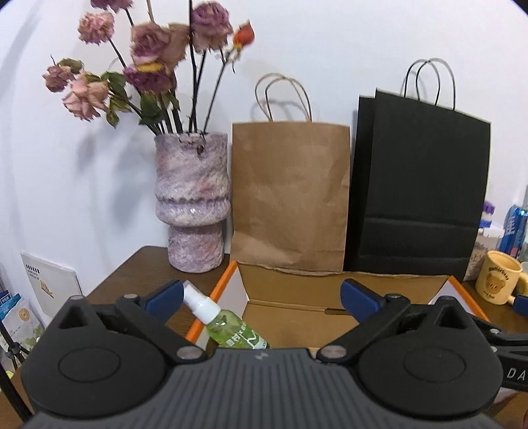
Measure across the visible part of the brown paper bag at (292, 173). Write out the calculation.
True size ≈ 20.5 cm
Edge pixels: (231, 171), (349, 175)
Size in pixels = √((349 - 231)² + (175 - 171)²) = 118 px
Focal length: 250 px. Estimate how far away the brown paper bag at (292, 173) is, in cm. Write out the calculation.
Depth = focal length × true size / size in pixels = 250 × 20.5 / 118 = 43.4 cm
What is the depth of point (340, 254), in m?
0.42
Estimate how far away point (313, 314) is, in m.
0.33
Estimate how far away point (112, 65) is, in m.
0.42
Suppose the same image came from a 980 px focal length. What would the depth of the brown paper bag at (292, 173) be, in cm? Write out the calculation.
Depth = focal length × true size / size in pixels = 980 × 20.5 / 118 = 170.3 cm
